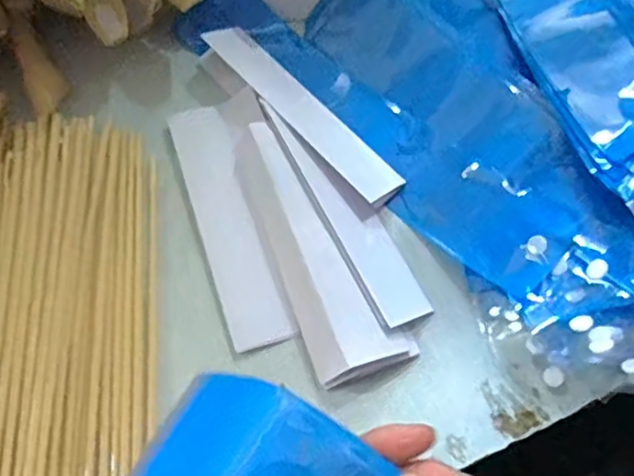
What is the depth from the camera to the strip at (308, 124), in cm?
46.7
